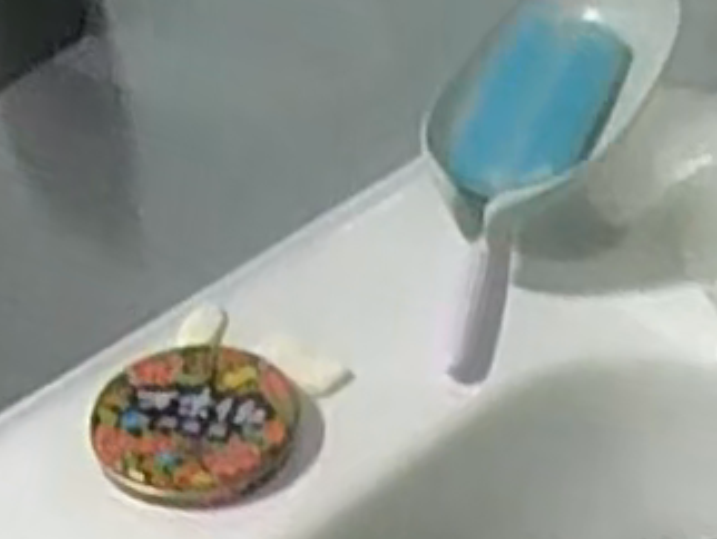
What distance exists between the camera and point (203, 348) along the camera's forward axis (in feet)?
1.76

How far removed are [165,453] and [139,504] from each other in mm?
22

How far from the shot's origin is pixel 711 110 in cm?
54.4

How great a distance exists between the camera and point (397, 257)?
1.866 feet

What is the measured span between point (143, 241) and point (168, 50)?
13.1 cm

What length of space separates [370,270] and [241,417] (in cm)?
9.3

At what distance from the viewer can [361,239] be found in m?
0.58

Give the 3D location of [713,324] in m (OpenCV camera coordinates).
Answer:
(0.135, 0.021, 0.573)

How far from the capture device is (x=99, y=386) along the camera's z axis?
20.51 inches

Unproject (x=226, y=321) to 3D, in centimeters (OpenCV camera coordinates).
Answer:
(-5.1, 2.0, 56.9)

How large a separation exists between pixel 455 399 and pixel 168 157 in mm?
522

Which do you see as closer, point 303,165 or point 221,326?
point 221,326

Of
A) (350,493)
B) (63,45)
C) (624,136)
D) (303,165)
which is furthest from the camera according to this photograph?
(303,165)

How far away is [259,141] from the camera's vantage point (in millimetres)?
1074

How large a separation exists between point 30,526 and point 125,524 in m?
0.03

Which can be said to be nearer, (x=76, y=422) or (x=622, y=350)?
(x=76, y=422)

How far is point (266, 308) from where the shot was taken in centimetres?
57.2

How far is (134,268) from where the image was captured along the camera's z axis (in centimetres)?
105.5

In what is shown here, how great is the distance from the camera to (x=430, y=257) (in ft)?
1.85

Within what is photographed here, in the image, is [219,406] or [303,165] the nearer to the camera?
[219,406]

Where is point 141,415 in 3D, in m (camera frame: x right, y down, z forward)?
(-0.076, 0.051, 0.510)

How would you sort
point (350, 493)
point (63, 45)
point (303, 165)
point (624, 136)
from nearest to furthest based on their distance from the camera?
1. point (350, 493)
2. point (624, 136)
3. point (63, 45)
4. point (303, 165)

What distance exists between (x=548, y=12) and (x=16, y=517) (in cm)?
27.2
